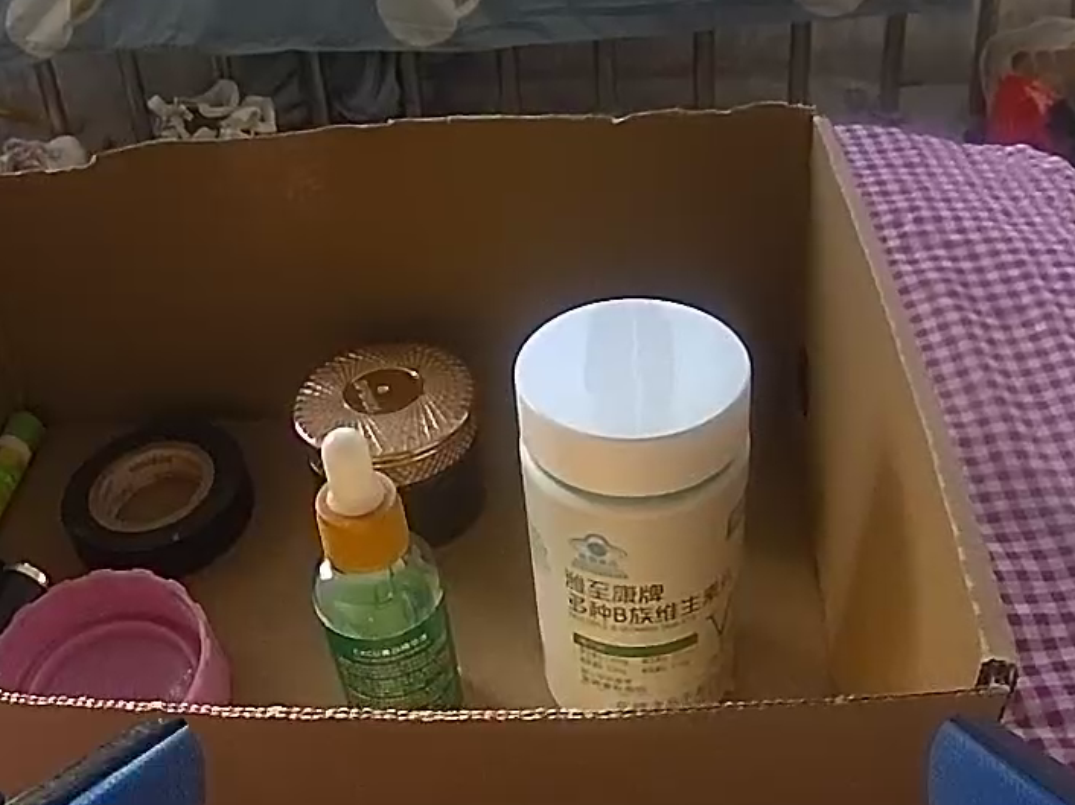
In the comparison between the cardboard box at x=168, y=277 and the dropper bottle, the closer to the camera is the dropper bottle.
Edge to edge, the white lid at x=634, y=394 spans 0.046 meters.
The pink dish lies at roughly 0.303 meters from the camera.
